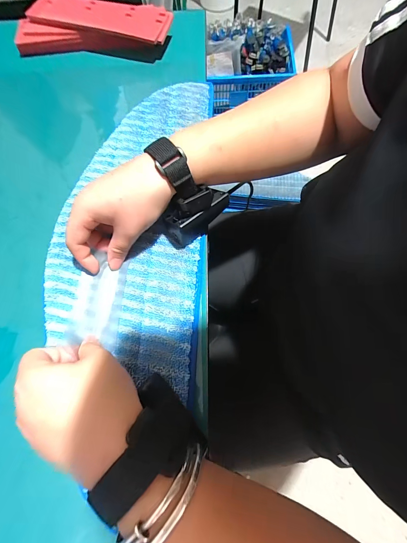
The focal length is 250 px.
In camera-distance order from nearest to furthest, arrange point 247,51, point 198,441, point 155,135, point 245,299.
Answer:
point 198,441, point 155,135, point 245,299, point 247,51

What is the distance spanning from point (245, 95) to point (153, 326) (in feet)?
4.288

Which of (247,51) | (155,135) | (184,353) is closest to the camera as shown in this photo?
(184,353)

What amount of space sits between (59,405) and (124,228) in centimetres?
14.6

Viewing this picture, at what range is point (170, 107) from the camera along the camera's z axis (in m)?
0.345

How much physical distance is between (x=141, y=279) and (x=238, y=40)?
1.265 metres

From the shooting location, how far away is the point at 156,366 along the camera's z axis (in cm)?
23.6

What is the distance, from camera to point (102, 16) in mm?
409

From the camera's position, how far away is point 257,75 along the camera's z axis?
3.708 ft

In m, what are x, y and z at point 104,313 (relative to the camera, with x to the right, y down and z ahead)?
(-0.099, 0.043, 0.257)

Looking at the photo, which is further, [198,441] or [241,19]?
[241,19]

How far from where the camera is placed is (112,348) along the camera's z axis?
24.3 centimetres

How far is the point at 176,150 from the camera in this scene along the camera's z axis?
0.222 m

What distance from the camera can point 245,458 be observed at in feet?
1.199

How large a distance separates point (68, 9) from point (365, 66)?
0.482m

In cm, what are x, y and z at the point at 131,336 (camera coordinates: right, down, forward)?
(-6.9, 6.3, 24.7)

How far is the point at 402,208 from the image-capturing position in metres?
0.157

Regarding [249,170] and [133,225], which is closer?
[133,225]

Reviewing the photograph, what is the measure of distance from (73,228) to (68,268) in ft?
0.201

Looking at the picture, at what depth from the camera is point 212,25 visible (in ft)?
3.699

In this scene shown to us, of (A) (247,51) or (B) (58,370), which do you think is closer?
(B) (58,370)

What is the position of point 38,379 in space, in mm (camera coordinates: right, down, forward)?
(-111, 73, 174)

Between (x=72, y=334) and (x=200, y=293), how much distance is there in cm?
13.2
